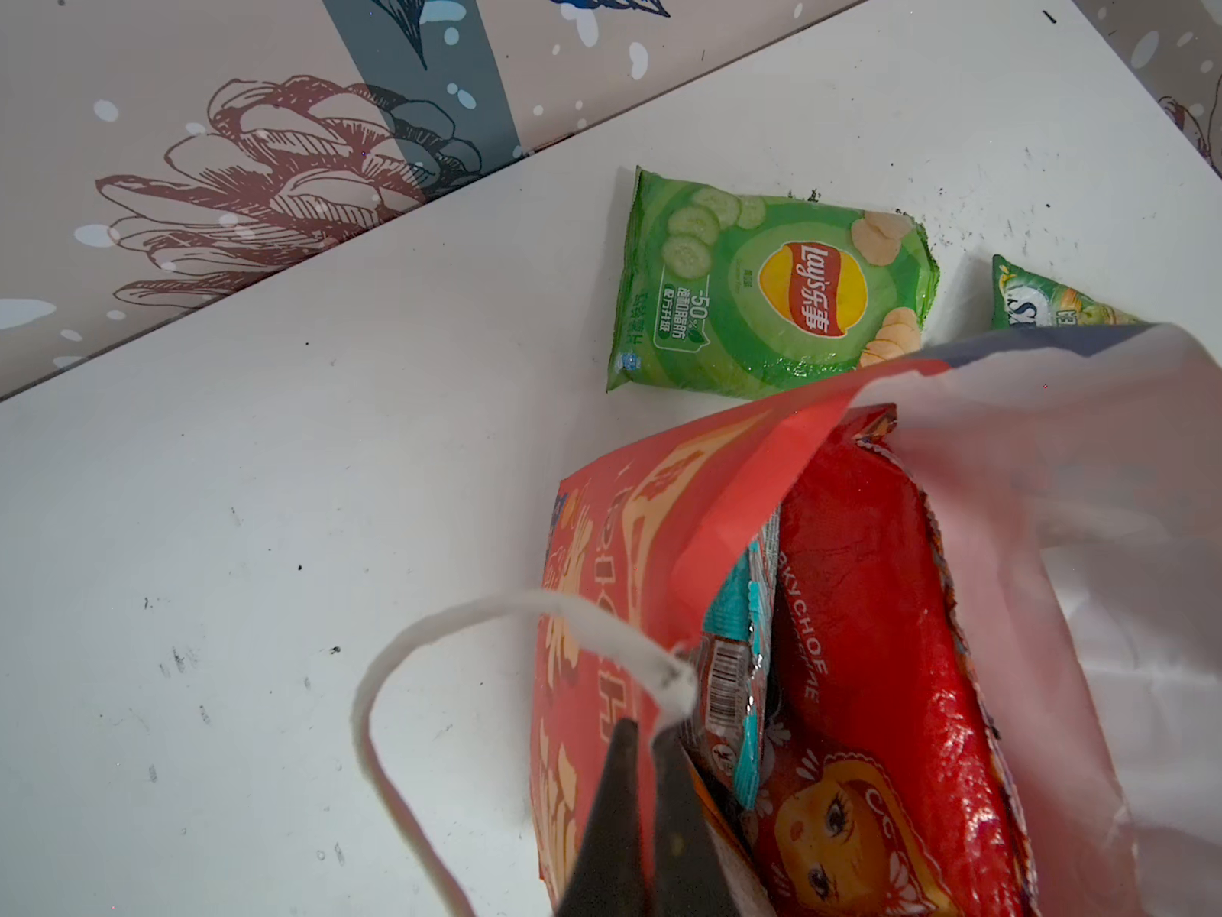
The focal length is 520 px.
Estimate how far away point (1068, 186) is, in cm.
43.4
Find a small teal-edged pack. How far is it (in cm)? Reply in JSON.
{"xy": [732, 657], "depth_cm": 22.6}
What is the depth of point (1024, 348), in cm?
11.6
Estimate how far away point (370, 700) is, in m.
0.329
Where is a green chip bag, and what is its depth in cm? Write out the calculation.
Position in the image: (774, 294)
Edge pixels: (622, 278), (921, 330)
Size in pixels = √((921 - 622)² + (330 - 278)²) = 303 px
Physical size ≈ 21.0 cm
Depth = focal length × physical size / size in pixels = 520 × 21.0 / 303 = 36.0 cm
